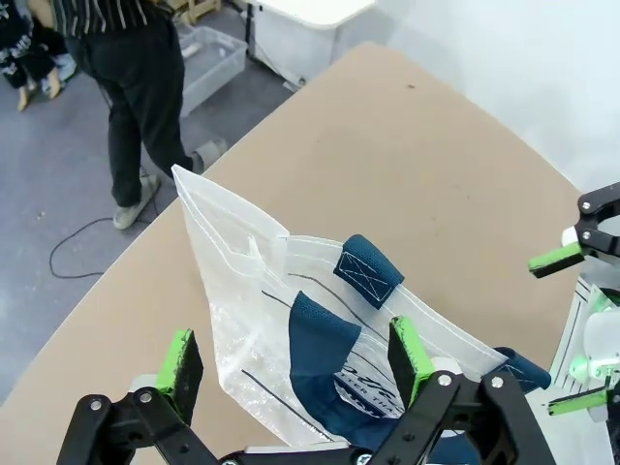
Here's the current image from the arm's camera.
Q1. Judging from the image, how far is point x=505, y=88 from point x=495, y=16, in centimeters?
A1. 26.2 cm

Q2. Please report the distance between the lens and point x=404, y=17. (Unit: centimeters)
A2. 108.1 cm

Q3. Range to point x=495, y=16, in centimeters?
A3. 83.3 cm

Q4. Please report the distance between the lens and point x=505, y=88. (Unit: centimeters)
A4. 100.5 cm

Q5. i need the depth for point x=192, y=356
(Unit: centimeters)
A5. 12.9 cm

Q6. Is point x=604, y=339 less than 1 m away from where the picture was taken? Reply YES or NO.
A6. YES

